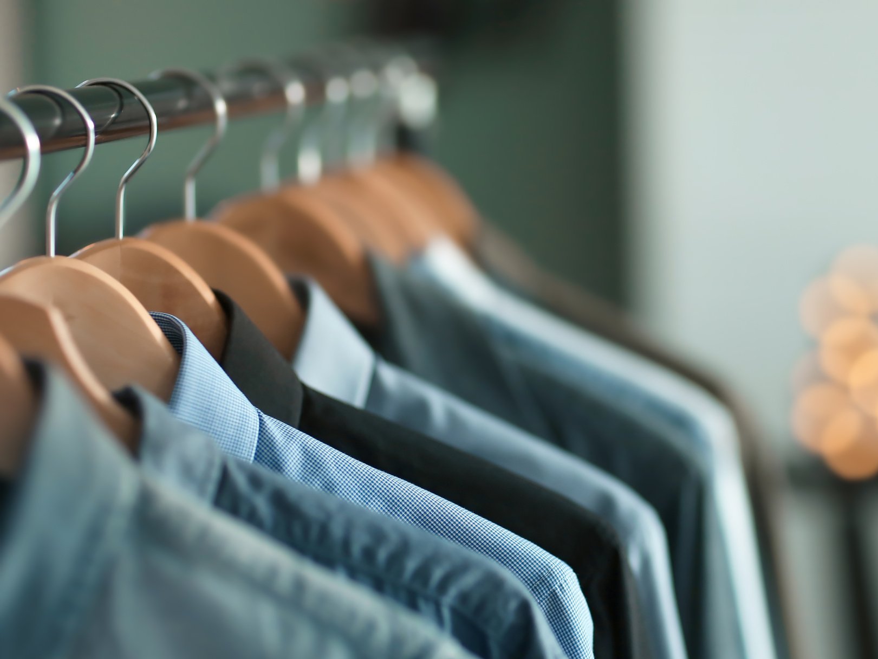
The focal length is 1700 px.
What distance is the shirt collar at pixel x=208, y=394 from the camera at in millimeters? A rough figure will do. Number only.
741
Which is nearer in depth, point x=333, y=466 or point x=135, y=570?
point x=135, y=570
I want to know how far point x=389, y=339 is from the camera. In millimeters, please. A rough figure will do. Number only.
1000
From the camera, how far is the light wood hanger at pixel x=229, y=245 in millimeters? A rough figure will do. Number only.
874
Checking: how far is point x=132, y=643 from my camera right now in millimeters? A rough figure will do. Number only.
642
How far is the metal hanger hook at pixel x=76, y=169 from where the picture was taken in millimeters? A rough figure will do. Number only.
804
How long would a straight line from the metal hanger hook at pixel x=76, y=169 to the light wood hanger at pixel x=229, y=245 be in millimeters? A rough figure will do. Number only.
95
